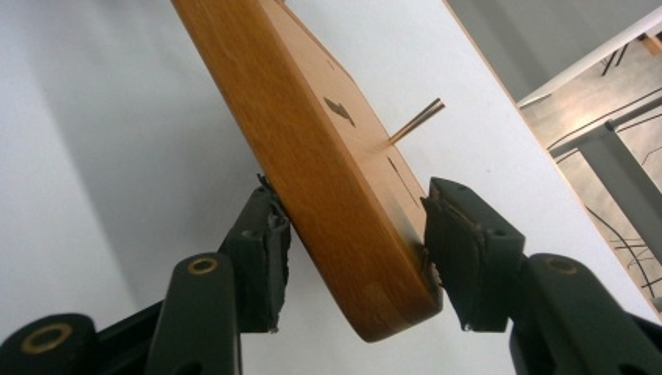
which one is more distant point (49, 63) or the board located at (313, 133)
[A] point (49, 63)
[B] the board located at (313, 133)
A
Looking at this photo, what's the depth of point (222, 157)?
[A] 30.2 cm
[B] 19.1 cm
B
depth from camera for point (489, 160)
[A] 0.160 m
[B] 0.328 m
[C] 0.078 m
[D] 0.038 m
B
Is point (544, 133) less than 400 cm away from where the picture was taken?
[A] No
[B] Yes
B
